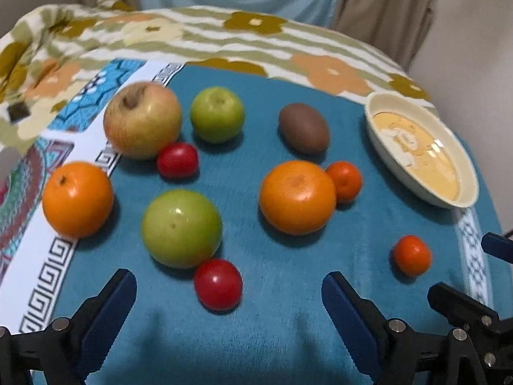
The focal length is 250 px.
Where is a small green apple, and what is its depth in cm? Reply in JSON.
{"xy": [217, 114], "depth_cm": 20.8}
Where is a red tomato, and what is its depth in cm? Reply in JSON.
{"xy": [218, 284], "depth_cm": 14.8}
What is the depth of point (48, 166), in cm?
21.4
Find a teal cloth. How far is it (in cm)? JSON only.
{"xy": [252, 341], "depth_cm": 15.2}
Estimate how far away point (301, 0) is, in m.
1.06
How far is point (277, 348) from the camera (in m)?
0.15
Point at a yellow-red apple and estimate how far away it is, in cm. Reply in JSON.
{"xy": [142, 119], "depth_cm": 18.0}
